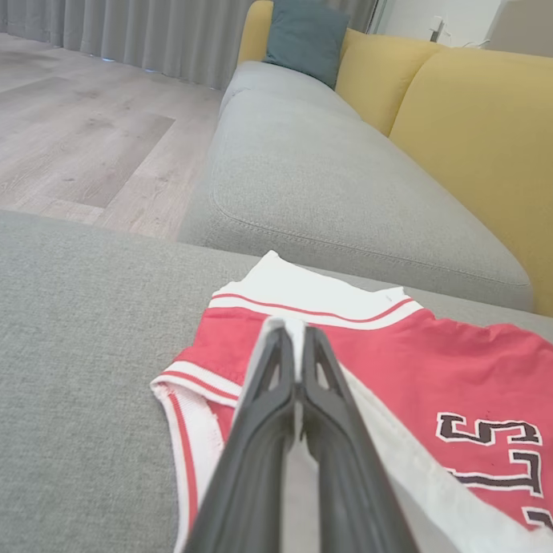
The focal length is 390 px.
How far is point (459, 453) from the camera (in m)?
0.211
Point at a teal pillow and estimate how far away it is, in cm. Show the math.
Pixel: (308, 25)
Edges: (270, 33), (340, 48)
Size in the image = √((340 − 270)² + (48 − 33)²) = 72 px
Physical size ≈ 43.6 cm
Distance from the camera = focal length × physical size / size in the image = 390 × 43.6 / 72 = 236.2 cm
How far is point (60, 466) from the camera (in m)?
0.159
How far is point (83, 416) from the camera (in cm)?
17.9
